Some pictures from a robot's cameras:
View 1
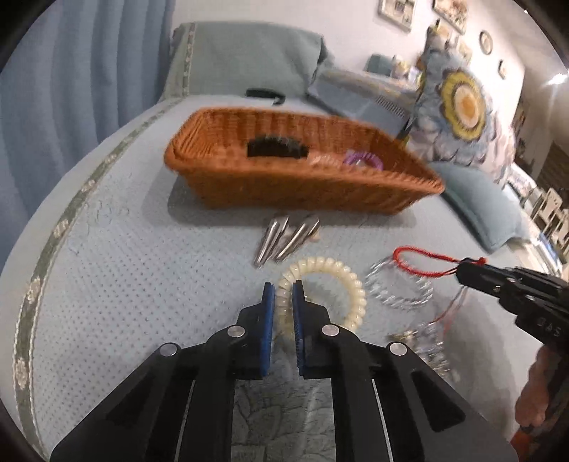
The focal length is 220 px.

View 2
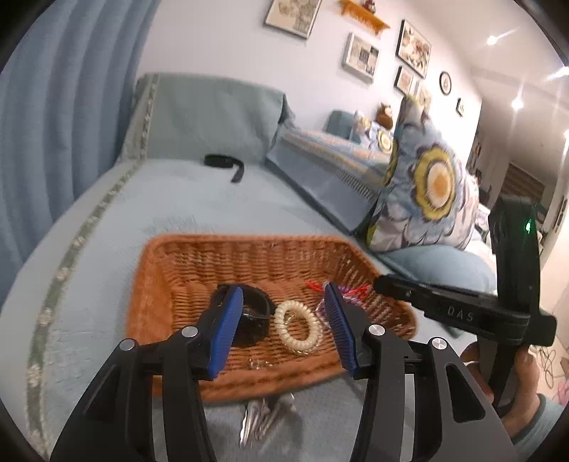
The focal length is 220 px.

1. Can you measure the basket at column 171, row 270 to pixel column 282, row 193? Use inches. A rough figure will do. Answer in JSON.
{"answer_in": 21}
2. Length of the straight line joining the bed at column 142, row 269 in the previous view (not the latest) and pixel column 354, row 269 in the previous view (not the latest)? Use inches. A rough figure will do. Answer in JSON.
{"answer_in": 7}
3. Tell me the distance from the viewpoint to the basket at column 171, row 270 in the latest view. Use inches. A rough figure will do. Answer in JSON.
{"answer_in": 10}
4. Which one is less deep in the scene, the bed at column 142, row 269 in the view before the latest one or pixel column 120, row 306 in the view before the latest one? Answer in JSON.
{"answer": "pixel column 120, row 306 in the view before the latest one"}
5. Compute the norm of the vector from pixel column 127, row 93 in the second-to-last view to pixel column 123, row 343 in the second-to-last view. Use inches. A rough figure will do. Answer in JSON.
{"answer_in": 34}
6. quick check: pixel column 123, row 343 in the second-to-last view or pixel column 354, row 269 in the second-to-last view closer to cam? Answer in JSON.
{"answer": "pixel column 123, row 343 in the second-to-last view"}
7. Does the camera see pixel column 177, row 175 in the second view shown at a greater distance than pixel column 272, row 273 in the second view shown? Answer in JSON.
{"answer": true}
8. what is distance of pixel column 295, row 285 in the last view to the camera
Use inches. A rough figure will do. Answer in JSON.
{"answer_in": 12}
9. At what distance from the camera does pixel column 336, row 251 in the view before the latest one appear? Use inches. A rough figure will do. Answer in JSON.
{"answer_in": 7}
